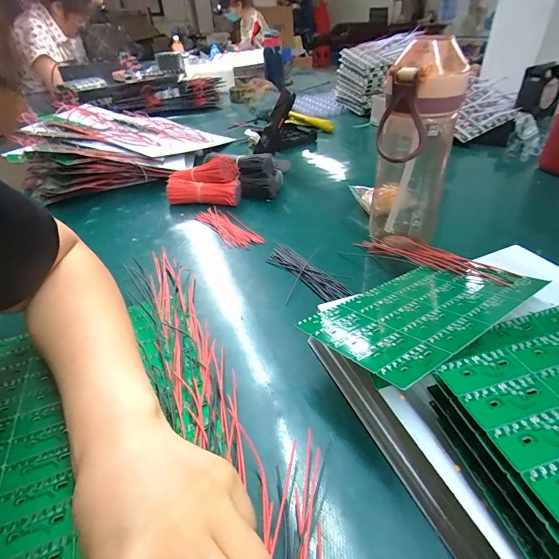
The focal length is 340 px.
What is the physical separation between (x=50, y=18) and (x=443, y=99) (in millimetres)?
1996

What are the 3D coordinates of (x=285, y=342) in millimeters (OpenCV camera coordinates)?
(6, 59, 322)

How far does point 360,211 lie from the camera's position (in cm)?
52.9

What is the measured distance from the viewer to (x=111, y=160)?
586 mm

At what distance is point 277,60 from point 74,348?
1405 mm

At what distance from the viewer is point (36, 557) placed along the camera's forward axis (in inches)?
7.55

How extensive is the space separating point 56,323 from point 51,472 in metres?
0.10

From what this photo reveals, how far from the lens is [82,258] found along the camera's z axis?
304mm

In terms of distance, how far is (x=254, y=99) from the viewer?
1112 mm

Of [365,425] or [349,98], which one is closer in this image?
[365,425]

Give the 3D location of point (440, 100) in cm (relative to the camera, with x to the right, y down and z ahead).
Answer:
(15.0, -16.6, 31.8)

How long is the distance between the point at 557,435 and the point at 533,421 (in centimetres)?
1.0

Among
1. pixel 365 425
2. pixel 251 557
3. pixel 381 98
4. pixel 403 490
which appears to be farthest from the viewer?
pixel 381 98

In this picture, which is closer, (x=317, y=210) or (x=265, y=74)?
(x=317, y=210)

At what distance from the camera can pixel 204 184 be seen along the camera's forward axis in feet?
1.83

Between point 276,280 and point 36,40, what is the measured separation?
74.02 inches

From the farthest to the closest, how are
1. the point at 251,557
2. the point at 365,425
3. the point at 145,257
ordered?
the point at 145,257
the point at 365,425
the point at 251,557

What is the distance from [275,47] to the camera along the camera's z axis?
1309mm

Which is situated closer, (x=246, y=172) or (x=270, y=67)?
(x=246, y=172)

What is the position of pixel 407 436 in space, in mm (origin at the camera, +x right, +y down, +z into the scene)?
(78, 96, 208)

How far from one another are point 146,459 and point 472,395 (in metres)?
0.17

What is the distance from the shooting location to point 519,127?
2.501 feet

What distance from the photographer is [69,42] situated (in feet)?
5.38
